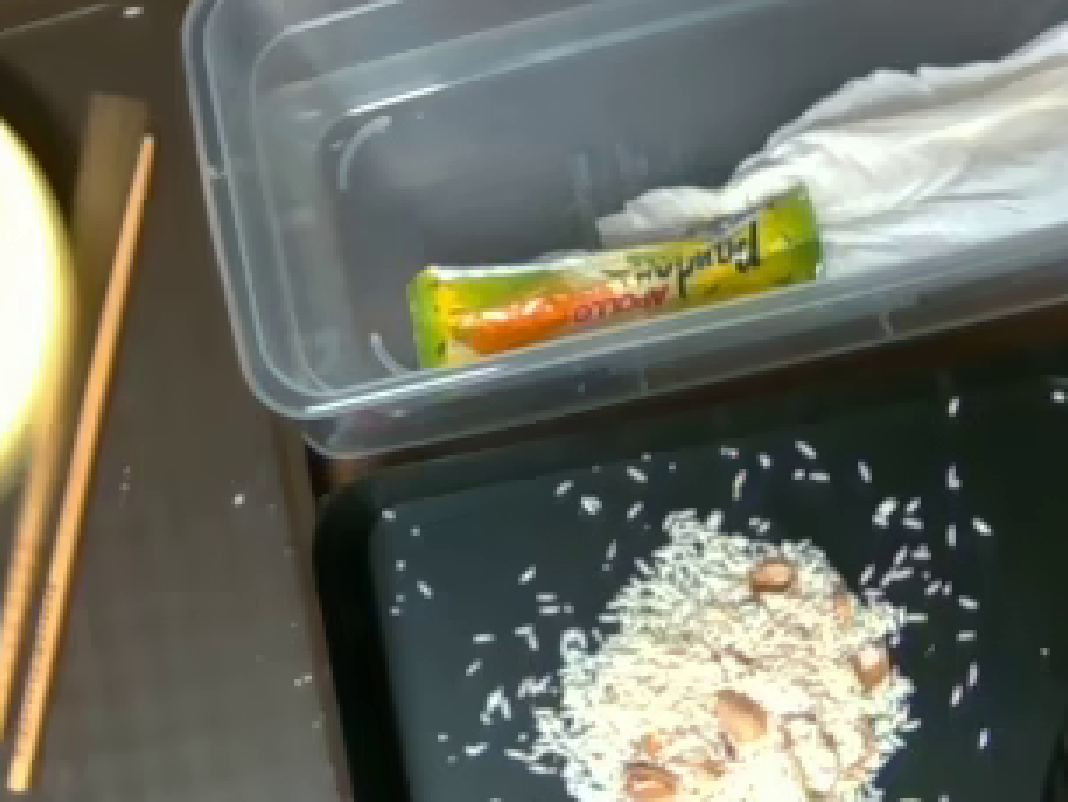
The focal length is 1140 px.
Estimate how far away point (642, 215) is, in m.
0.374
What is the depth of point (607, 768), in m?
0.372
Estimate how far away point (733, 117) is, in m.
0.396
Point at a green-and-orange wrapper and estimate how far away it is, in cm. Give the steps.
Position in the image: (498, 309)
Opposite edges: (414, 321), (819, 235)
Apparent span = sqrt((819 - 414)**2 + (321 - 235)**2) = 414 px
Actual span ~ 13.2 cm
Distance = focal length * actual span / apparent span = 1140 * 13.2 / 414 = 36.3 cm
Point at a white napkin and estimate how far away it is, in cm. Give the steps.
Position in the image: (950, 155)
Opposite edges: (892, 72), (941, 254)
Apparent span = sqrt((941 - 892)**2 + (254 - 72)**2) = 188 px
Actual span ~ 6.1 cm
Distance = focal length * actual span / apparent span = 1140 * 6.1 / 188 = 37.0 cm
